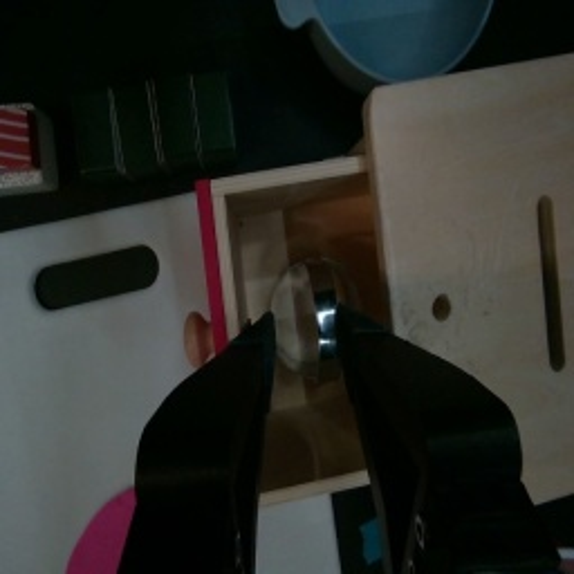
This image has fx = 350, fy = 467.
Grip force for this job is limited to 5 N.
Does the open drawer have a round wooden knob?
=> Yes, it does.
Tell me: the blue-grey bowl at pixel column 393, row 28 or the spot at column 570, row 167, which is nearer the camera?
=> The spot at column 570, row 167.
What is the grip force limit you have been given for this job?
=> The grip force limit is 5 N.
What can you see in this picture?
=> Two black gripper fingers reach over an open wooden drawer with a shiny round object between them, surrounded by boards, a blue-grey bowl and a dark green block.
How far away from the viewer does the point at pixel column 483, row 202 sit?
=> 15.4 cm.
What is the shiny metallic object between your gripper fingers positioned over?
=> It is over the open wooden drawer.
